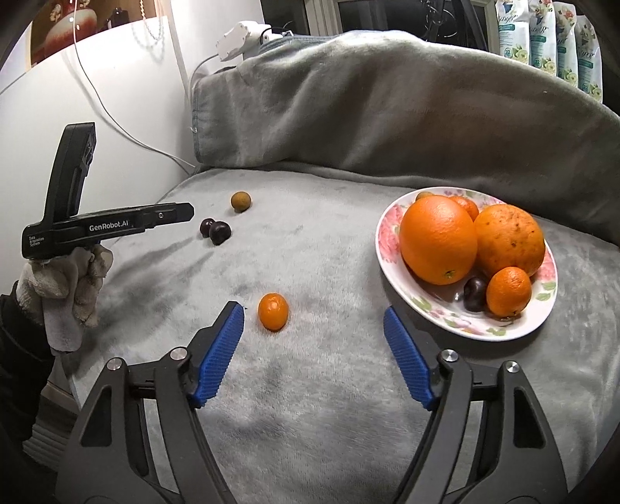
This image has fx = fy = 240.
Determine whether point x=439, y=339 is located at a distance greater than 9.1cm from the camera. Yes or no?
Yes

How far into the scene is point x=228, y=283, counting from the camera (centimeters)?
21.8cm

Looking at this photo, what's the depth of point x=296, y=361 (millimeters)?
152mm

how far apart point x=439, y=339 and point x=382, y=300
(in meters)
0.056m

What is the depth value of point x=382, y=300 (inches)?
7.1in

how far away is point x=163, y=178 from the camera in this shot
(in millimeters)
399mm

